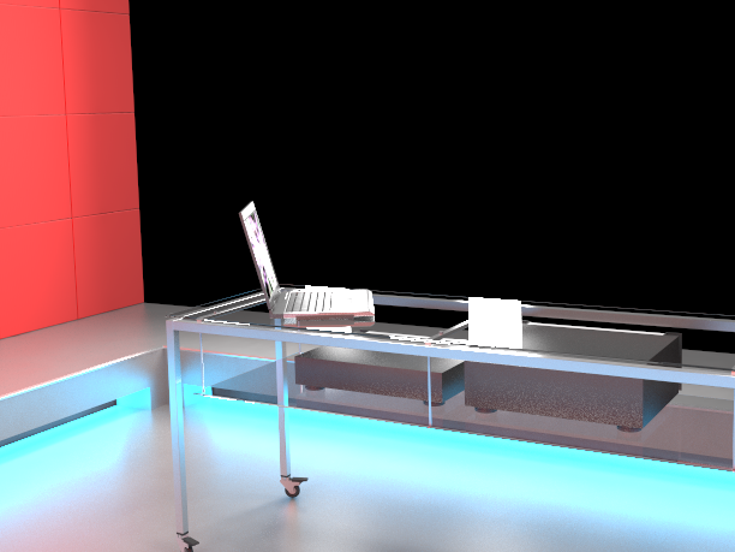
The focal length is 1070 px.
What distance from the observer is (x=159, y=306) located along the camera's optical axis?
5.48m

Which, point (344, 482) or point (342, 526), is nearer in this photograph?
point (342, 526)

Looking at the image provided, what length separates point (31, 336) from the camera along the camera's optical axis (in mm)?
4796

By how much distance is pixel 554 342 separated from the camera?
2448mm

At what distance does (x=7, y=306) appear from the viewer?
15.6 feet

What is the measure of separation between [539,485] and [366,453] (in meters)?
0.65

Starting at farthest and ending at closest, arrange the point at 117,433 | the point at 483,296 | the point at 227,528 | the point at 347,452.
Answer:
1. the point at 483,296
2. the point at 117,433
3. the point at 347,452
4. the point at 227,528

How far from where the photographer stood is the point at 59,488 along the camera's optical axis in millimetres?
3542

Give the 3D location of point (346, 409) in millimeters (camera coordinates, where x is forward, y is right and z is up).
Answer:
(2696, -54, -335)

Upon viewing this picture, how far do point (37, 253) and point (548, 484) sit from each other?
104 inches

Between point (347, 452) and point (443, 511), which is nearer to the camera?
point (443, 511)

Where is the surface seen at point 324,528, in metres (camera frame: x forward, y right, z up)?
(3.18, -0.13, -0.75)

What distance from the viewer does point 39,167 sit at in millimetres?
4873

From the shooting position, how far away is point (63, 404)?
401 cm

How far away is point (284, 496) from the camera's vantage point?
3.45m

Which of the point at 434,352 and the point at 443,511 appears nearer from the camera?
the point at 434,352

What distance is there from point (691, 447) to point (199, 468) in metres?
1.90

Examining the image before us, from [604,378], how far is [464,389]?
1.44 ft

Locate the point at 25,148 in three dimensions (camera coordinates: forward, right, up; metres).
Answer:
(4.79, -1.57, 0.58)

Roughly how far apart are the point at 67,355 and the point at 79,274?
33.3 inches

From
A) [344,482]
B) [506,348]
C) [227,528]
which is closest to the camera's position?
[506,348]

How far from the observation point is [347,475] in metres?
3.63

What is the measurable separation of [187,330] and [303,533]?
0.74m
